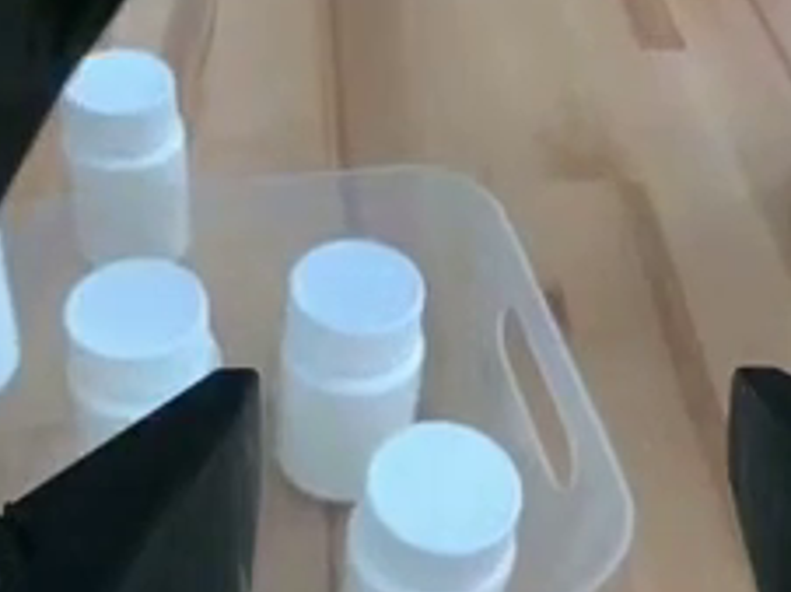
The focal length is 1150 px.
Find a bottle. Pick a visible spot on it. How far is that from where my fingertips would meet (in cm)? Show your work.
Where the fingertips would meet: at (524, 429), depth: about 10.9 cm
Bottle: at (432, 544), depth: about 24.7 cm
Forward = object depth - fingertip depth = 24.7 - 10.9 = 13.8 cm
Right of the fingertips: about -0.6 cm
Down from the fingertips: about 4.8 cm
Distance = sqrt(forward^2 + right^2 + down^2) = sqrt(13.8^2 + (-0.6)^2 + 4.8^2) = 14.6 cm
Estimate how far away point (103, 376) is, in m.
0.280
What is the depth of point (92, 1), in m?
0.223
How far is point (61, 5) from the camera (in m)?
0.213
